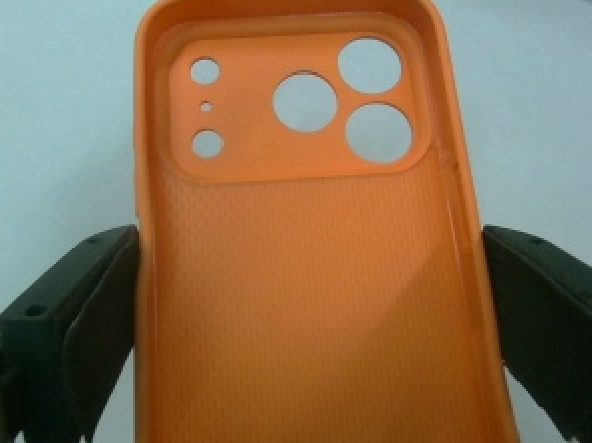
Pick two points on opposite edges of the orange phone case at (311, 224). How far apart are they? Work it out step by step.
True size ≈ 6.7 cm
Edge pixels: (141, 224), (478, 224)
Apparent size = 478 − 141 = 337 px
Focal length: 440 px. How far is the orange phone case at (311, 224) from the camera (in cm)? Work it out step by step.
Distance from the camera = focal length × true size / apparent size = 440 × 6.7 / 337 = 8.7 cm
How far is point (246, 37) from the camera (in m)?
0.102
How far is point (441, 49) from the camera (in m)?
0.095
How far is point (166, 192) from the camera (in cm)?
9.5
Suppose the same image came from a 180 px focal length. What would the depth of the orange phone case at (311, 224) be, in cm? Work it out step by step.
Distance from the camera = focal length × true size / apparent size = 180 × 6.7 / 337 = 3.6 cm
